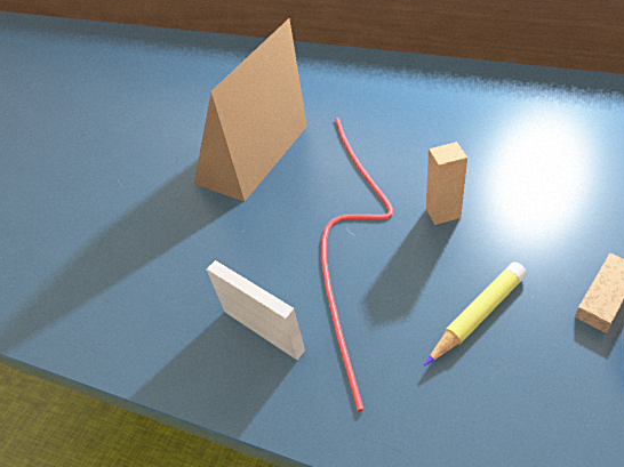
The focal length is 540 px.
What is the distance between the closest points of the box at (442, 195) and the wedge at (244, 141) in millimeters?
211
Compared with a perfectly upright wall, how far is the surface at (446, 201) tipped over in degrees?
0
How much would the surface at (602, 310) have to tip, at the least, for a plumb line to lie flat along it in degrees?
90
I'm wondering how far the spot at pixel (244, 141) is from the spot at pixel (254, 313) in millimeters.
221
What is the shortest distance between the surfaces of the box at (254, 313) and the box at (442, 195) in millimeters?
209
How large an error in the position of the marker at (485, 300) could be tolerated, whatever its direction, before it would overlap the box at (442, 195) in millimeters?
85
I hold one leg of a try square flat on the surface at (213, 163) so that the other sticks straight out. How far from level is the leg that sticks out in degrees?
0
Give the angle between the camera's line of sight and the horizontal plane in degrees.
49
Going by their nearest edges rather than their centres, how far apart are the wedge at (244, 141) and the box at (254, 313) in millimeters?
151
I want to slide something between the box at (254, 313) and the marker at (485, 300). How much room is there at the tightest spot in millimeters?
114
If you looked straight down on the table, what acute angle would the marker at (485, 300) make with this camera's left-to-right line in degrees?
41
